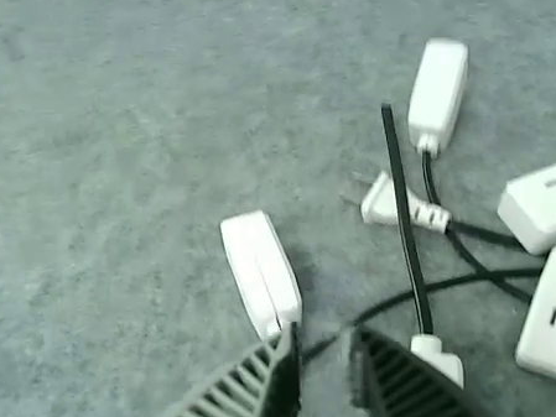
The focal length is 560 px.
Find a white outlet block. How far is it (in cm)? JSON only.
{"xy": [550, 204], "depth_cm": 24.0}
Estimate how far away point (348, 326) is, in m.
0.242
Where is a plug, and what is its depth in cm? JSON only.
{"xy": [442, 72], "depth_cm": 27.9}
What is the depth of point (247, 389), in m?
0.103
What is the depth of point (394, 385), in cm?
10.6
